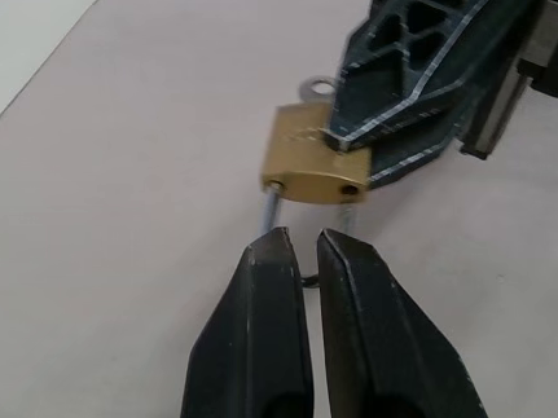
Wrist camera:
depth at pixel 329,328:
81 millimeters
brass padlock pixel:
312,167
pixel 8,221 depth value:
222 millimeters
